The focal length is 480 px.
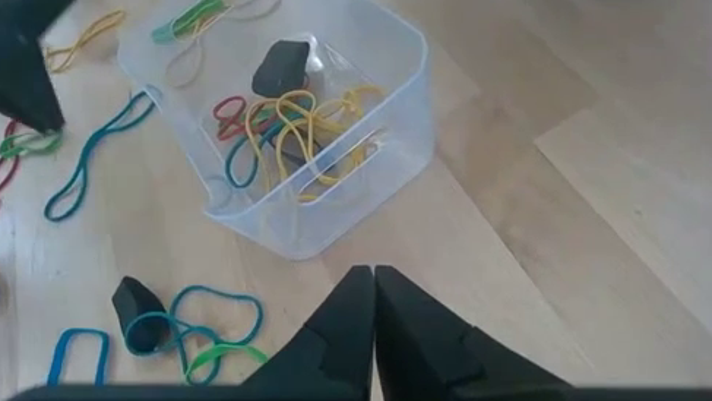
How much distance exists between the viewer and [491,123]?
297mm

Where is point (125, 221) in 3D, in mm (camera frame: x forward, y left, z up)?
(350, 178, -16)

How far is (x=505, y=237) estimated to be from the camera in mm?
260

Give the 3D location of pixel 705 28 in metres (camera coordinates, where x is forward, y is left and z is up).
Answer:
(0.285, -0.198, 0.097)

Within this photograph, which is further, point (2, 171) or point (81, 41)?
point (81, 41)

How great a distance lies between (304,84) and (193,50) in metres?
0.14

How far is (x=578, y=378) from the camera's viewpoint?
0.22 metres

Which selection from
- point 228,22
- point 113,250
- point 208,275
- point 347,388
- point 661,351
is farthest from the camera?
point 228,22

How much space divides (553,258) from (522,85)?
4.52 inches

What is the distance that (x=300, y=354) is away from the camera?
6.3 centimetres

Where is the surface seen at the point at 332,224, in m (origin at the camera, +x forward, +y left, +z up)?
(0.291, 0.015, -0.015)

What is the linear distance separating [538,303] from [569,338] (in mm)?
21

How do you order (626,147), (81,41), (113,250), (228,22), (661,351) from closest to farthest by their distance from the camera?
1. (661,351)
2. (626,147)
3. (113,250)
4. (228,22)
5. (81,41)

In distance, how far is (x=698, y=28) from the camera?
0.29 m

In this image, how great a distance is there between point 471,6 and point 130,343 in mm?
323

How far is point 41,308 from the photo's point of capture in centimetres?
33.5

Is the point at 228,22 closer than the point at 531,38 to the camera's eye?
No

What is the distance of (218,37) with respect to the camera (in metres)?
0.42

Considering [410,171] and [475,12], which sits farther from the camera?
[475,12]

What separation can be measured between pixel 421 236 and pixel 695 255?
5.05 inches

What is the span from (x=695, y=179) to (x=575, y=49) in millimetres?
107

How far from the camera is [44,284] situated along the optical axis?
345mm

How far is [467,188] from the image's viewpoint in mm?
280
